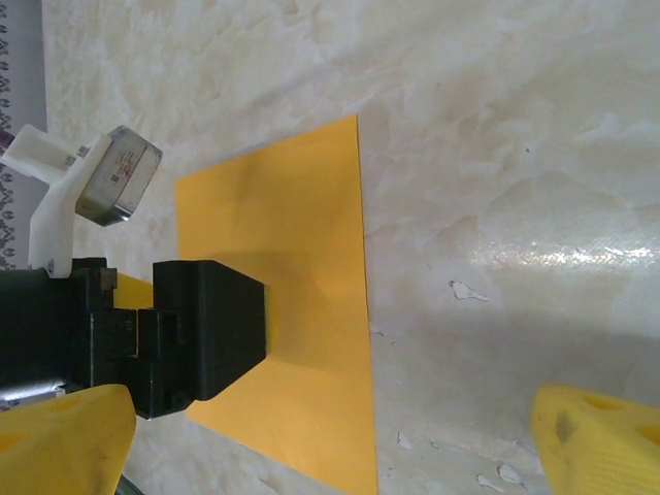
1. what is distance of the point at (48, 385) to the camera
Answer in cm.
16.9 cm
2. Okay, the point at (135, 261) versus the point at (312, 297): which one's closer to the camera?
the point at (312, 297)
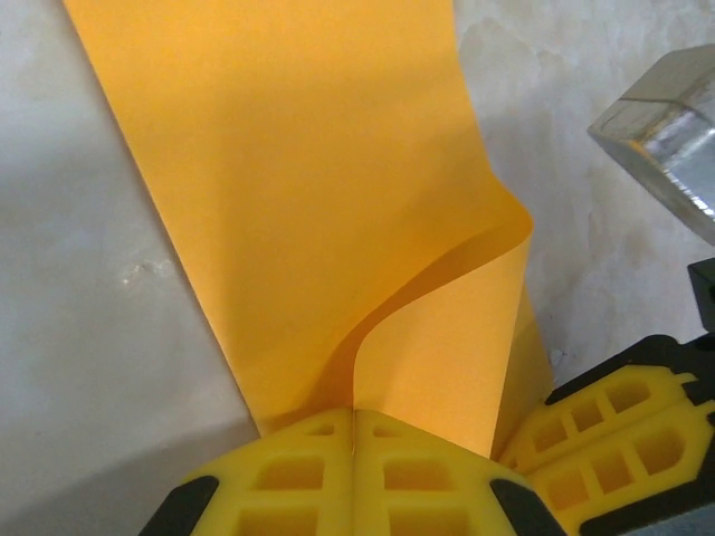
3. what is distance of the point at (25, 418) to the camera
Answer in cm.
6.7 cm
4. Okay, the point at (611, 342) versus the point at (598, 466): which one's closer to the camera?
the point at (598, 466)
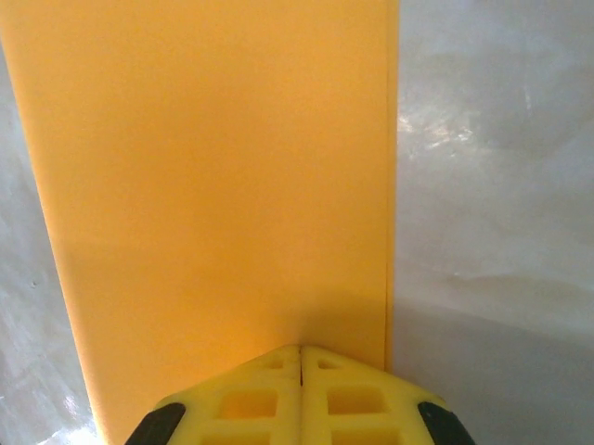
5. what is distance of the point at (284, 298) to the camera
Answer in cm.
8.9 cm
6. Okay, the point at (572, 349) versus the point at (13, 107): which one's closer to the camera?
the point at (572, 349)
